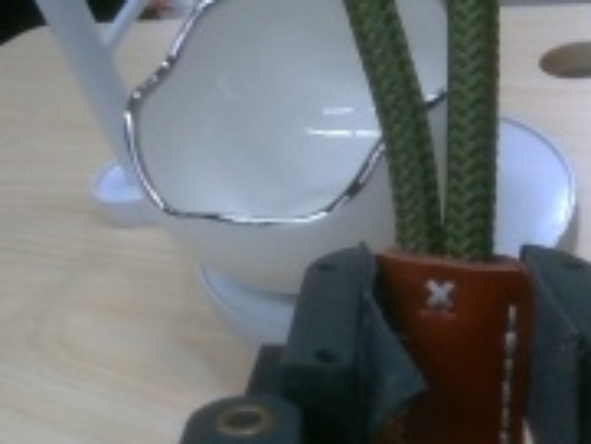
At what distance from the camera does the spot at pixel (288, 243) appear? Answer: 8.7 in.
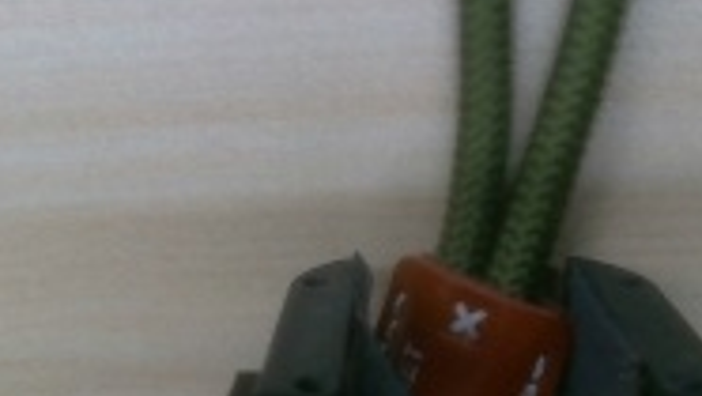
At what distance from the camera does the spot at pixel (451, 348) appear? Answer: 3.4 in.
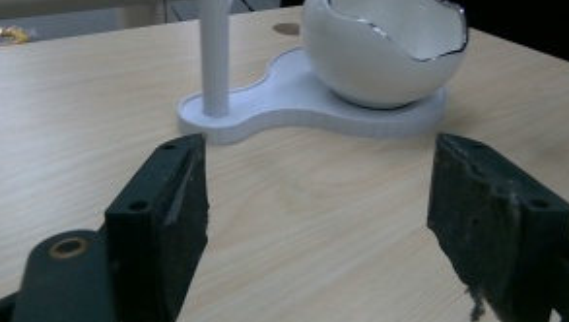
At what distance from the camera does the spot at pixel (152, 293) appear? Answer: 2.9 in.
